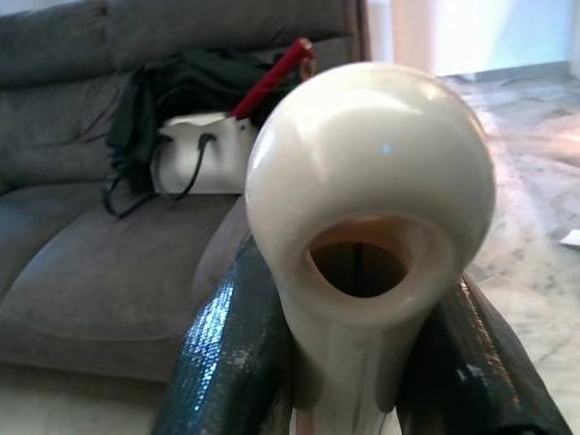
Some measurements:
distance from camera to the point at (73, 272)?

~88.9 centimetres.

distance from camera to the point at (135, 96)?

~98.2 centimetres.

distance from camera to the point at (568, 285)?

~114.0 centimetres.

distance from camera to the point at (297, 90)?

~6.7 centimetres.

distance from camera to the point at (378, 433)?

~8.1 centimetres.

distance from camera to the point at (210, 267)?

~69.6 centimetres.

